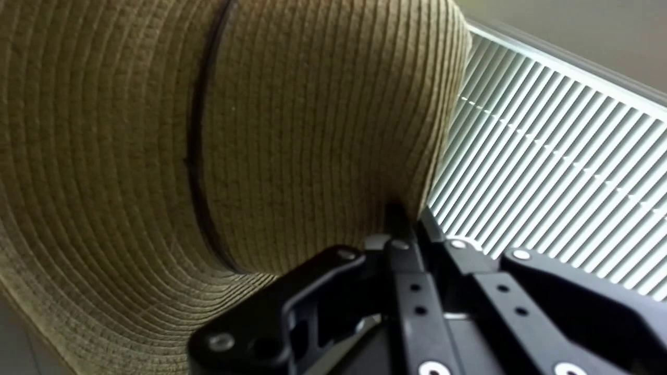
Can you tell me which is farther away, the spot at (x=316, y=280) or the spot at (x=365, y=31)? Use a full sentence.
Comparing the spot at (x=365, y=31) and the spot at (x=316, y=280), the more distant object is the spot at (x=365, y=31).
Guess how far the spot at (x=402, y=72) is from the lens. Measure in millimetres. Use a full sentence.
The distance from the camera to the spot at (x=402, y=72) is 141 mm.
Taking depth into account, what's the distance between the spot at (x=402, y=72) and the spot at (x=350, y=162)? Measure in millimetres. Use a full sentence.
The direct distance between the spot at (x=402, y=72) and the spot at (x=350, y=162) works out to 41 mm.
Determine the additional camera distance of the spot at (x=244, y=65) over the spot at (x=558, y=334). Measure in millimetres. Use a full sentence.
From the viewpoint, the spot at (x=244, y=65) is farther than the spot at (x=558, y=334) by approximately 65 mm.
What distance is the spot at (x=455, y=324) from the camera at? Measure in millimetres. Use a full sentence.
The spot at (x=455, y=324) lies at roughly 92 mm from the camera.
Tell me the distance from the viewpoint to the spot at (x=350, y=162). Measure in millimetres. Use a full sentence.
The camera sees the spot at (x=350, y=162) at a depth of 158 mm.
